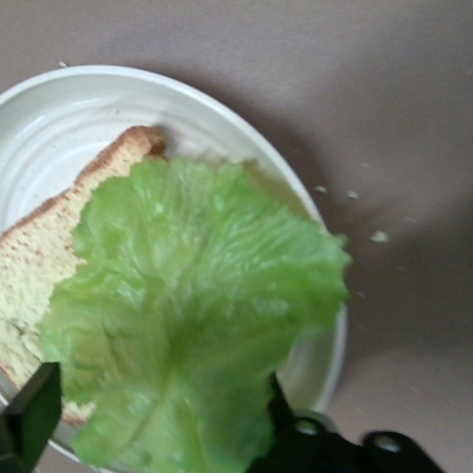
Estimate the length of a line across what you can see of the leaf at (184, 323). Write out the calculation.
Actual size: about 8.0 cm
Edges: (76, 269), (276, 369)
Size in pixels = sqrt((276 - 76)^2 + (369 - 269)^2) = 224 px
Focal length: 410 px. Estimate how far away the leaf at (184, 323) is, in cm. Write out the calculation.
Depth = focal length * actual size / size in pixels = 410 * 8.0 / 224 = 14.6 cm
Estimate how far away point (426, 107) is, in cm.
14.3
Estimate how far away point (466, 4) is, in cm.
13.2
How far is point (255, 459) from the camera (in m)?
0.091
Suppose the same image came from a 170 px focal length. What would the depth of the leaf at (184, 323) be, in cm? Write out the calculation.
Depth = focal length * actual size / size in pixels = 170 * 8.0 / 224 = 6.1 cm
